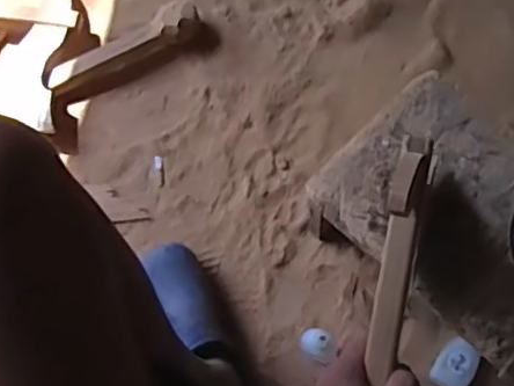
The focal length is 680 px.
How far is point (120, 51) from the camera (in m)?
0.912
